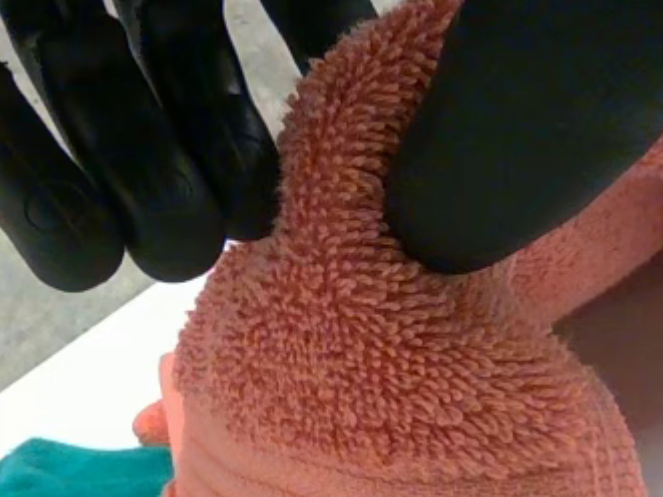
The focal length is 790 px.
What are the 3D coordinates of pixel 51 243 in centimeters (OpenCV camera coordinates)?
(-4.0, -0.1, 10.9)

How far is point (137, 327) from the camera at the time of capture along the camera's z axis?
60.4 centimetres

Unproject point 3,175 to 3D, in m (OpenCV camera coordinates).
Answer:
(-0.046, -0.010, 0.108)

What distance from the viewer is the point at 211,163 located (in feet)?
0.394

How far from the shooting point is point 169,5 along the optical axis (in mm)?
127

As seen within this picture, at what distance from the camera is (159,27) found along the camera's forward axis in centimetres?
12.7

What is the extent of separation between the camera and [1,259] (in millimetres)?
624

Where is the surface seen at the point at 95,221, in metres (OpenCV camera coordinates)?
(-0.034, -0.004, 0.111)

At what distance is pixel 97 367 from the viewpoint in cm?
57.4

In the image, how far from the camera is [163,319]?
589 mm

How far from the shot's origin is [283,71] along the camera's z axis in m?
0.716

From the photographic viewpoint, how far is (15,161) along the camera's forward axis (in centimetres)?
10.8
